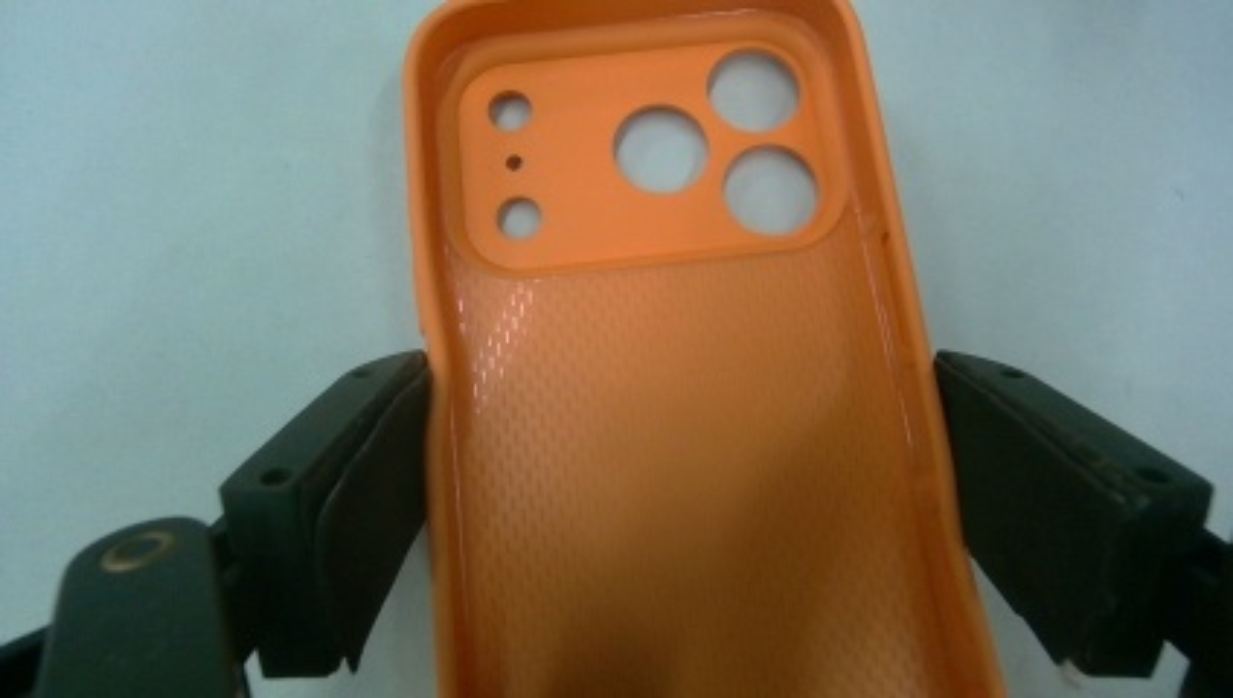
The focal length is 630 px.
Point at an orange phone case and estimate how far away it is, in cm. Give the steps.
Pixel: (696, 519)
Endpoints: (432, 366), (922, 337)
Size in the image = √((922 - 432)² + (366 - 337)²) = 491 px
Physical size ≈ 6.6 cm
Distance = focal length × physical size / size in the image = 630 × 6.6 / 491 = 8.5 cm
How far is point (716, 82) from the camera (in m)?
0.100
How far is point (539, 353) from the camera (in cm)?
9.0
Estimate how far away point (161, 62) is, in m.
0.115
